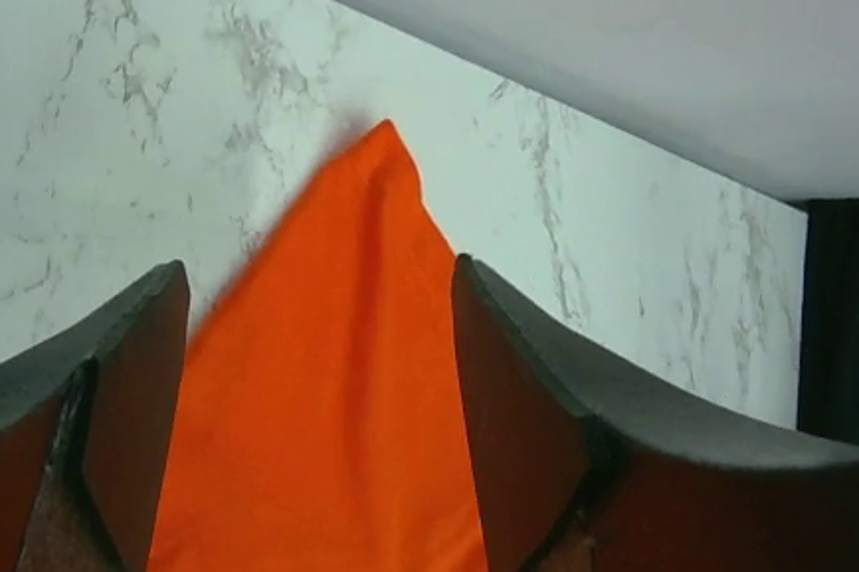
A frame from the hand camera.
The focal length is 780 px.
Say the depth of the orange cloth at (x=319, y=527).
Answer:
9.5in from the camera.
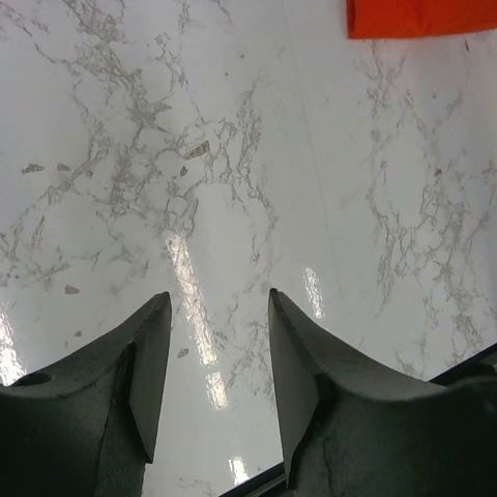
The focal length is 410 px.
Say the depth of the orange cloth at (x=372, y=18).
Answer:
15.5in from the camera.
